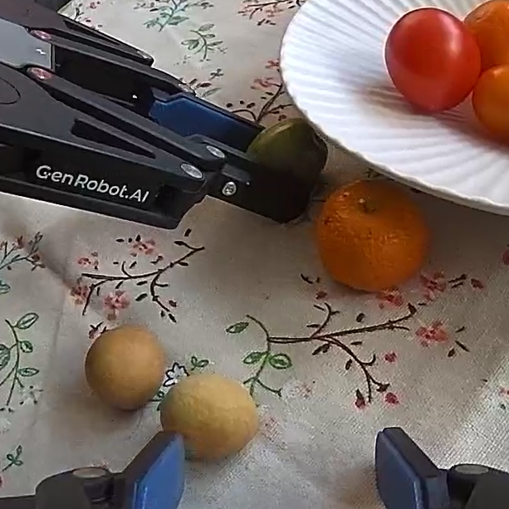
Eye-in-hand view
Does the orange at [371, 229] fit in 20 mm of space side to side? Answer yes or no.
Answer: No.
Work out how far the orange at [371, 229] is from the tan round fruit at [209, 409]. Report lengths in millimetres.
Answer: 74
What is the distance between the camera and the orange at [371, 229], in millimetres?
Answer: 191
